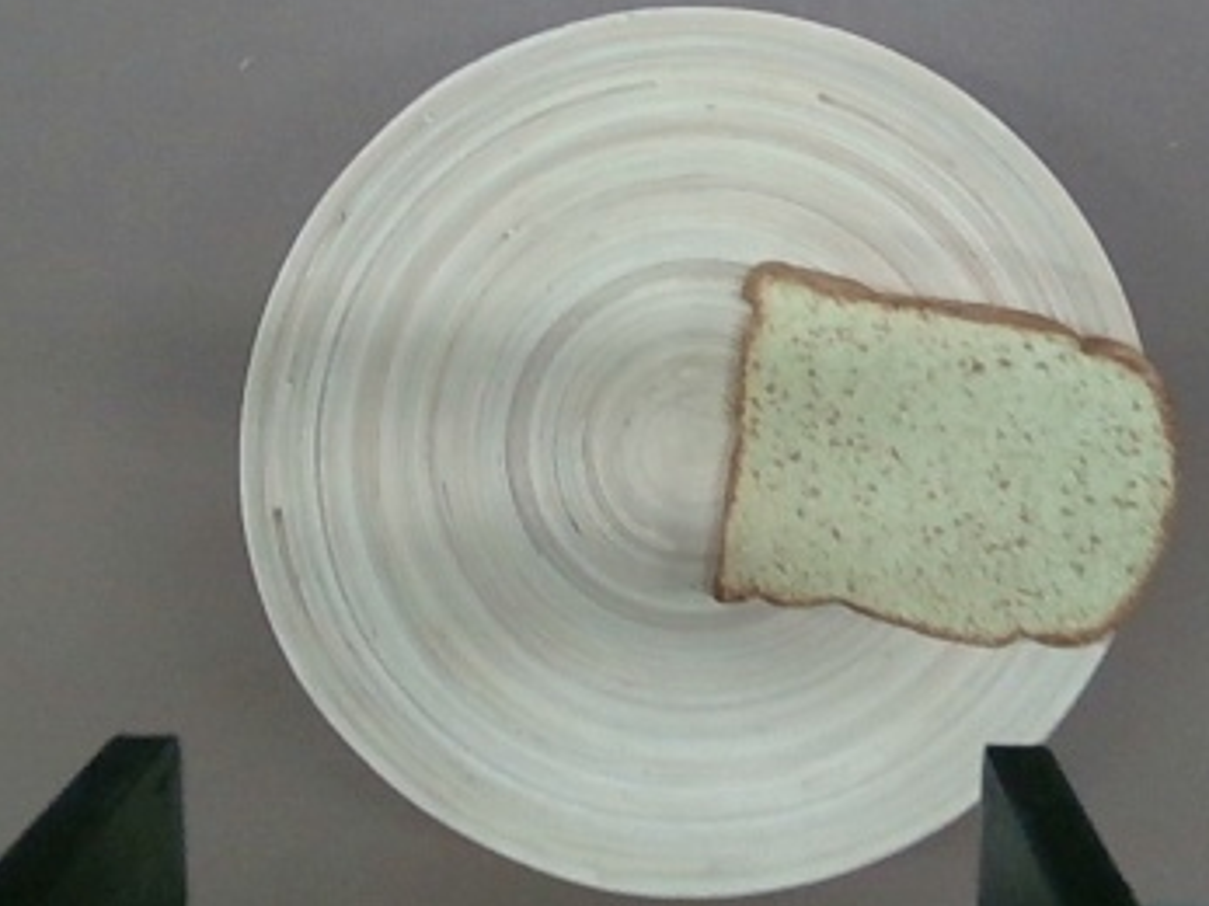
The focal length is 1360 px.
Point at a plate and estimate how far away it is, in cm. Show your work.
Pixel: (496, 357)
Endpoints: (636, 893), (724, 13)
Apparent size = √((724 − 636)² + (893 − 13)²) = 884 px
Physical size ≈ 30.1 cm
Depth = focal length × physical size ÷ apparent size = 1360 × 30.1 ÷ 884 = 46.3 cm
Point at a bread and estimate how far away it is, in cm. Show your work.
Pixel: (952, 468)
Endpoints: (735, 428), (1171, 507)
Apparent size = √((1171 − 735)² + (507 − 428)²) = 443 px
Physical size ≈ 14.0 cm
Depth = focal length × physical size ÷ apparent size = 1360 × 14.0 ÷ 443 = 43.0 cm
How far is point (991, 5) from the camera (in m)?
0.460
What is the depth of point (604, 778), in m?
0.473
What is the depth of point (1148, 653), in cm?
49.2
